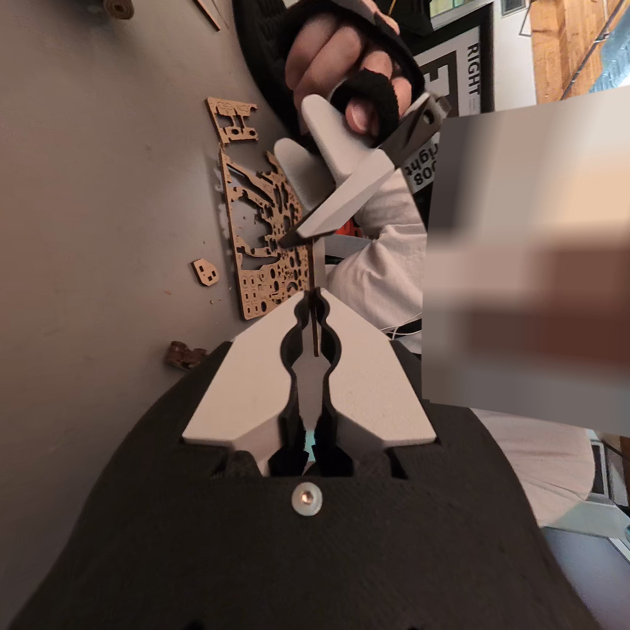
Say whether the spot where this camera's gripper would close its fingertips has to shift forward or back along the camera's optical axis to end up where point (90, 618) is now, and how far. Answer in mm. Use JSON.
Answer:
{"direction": "back", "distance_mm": 115}

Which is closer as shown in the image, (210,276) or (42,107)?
(42,107)

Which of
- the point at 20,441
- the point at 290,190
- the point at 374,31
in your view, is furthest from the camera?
the point at 290,190

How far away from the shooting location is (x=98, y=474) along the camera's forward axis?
12.0cm

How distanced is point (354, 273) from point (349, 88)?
0.283 m

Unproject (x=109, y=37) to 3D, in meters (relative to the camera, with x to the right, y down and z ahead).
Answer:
(-0.107, -0.144, 0.137)

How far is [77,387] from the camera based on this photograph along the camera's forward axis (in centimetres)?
11.6

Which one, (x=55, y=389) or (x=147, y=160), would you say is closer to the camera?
(x=55, y=389)

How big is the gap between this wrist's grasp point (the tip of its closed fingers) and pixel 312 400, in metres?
0.237

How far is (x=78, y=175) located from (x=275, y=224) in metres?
0.174

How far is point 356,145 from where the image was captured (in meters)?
0.146

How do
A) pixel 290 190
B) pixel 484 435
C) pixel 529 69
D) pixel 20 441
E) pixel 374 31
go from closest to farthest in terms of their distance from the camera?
pixel 484 435, pixel 20 441, pixel 374 31, pixel 290 190, pixel 529 69

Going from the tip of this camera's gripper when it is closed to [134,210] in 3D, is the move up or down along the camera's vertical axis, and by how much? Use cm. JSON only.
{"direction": "up", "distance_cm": 4.3}

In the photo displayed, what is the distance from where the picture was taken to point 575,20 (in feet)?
12.598

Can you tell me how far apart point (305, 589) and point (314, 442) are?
0.323 metres

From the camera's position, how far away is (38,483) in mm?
102

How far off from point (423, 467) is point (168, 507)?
52 millimetres

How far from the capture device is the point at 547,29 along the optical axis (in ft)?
14.515

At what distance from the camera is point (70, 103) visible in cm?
11.9

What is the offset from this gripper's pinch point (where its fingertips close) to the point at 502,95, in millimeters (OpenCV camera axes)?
(3261, -3787, 4435)

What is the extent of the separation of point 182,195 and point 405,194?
33.3 cm

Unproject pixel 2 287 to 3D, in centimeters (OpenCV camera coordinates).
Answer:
(-11.4, -1.0, 9.6)

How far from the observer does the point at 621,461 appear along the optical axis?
2977 mm

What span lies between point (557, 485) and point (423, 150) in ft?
1.276

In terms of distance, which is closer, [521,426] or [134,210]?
[134,210]

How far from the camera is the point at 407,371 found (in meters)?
0.083

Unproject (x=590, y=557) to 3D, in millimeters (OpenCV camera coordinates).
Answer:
(2294, 2020, 2203)
